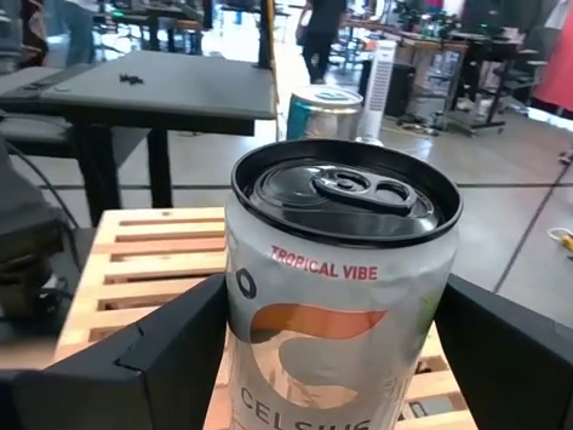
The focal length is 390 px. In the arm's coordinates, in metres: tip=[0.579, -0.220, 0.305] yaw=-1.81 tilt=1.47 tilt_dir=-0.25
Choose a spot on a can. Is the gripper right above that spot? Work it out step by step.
Can: at (343, 216)
Where the gripper would land: (336, 285)
Error right in the picture ≈ -0.003 m
Error up in the picture ≈ -0.009 m, ignoring height (the point only appears above the landing spot because of the viewpoint)
Picture right, in the arm's axes = (cos(yaw), sin(yaw)) = (cos(-1.81), sin(-1.81)) = (-0.237, -0.972)
Picture up, in the arm's axes = (-sin(yaw), cos(yaw)) = (0.972, -0.237)
Move = error right * picture right + error up * picture up = -0.003 * (-0.237, -0.972) + (-0.009) * (0.972, -0.237) = (-0.008, 0.005) m
Target = tip + move = (0.579, -0.220) + (-0.008, 0.005) = (0.571, -0.215) m
Distance to move = sqrt((-0.008)^2 + 0.005^2) = 0.009 m
Lined up (within 0.02 m)? 0.009 < 0.02, so yes
